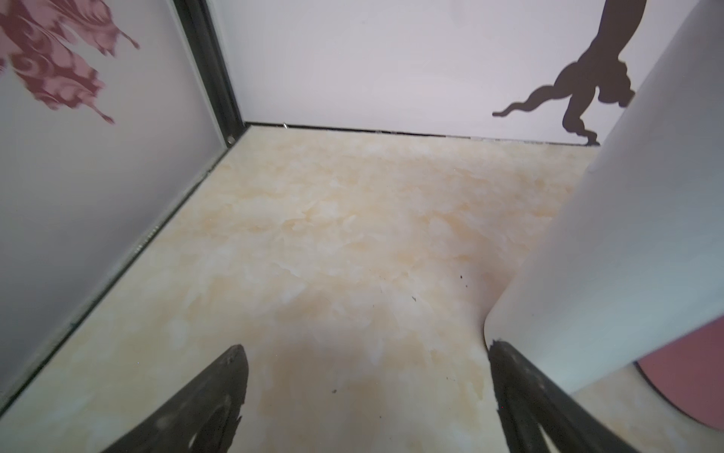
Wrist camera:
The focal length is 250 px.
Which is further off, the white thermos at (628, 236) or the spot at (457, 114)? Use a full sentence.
Ranking the white thermos at (628, 236) and the spot at (457, 114) by depth, the farther comes out as the spot at (457, 114).
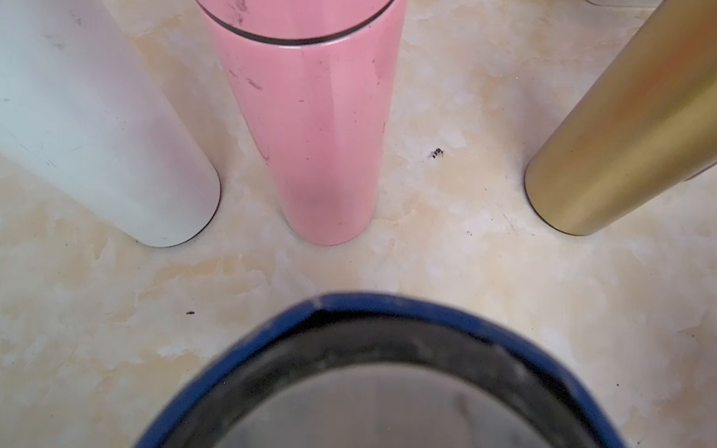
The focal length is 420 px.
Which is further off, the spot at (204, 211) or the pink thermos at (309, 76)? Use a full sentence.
Ranking the spot at (204, 211) and the pink thermos at (309, 76) by depth, the farther comes out as the spot at (204, 211).
